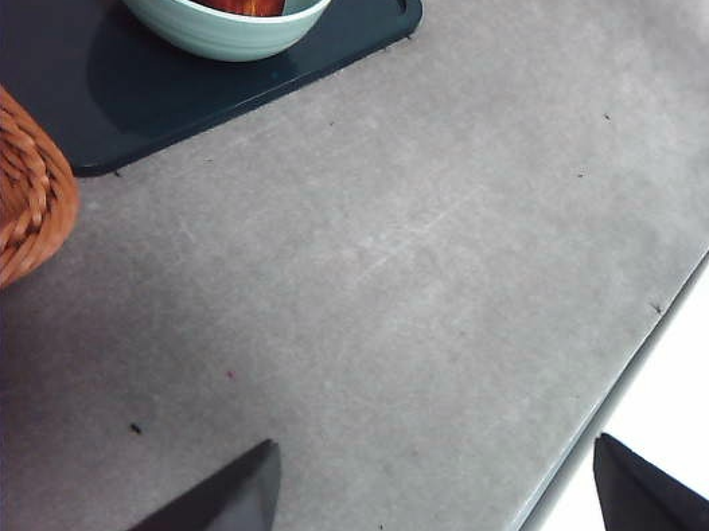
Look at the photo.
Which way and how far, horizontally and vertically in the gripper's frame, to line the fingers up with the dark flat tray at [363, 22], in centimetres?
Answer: left 4.9 centimeters and up 10.5 centimeters
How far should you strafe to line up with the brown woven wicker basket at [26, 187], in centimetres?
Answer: left 14.3 centimeters
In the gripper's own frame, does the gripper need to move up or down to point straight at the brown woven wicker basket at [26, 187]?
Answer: up
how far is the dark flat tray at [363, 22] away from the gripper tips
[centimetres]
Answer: 34.6 centimeters
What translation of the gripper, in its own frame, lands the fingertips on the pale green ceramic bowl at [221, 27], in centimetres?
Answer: left 10.2 centimeters, up 9.3 centimeters and forward 20.8 centimeters
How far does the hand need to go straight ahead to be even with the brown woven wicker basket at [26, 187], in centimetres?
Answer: 10.8 centimeters
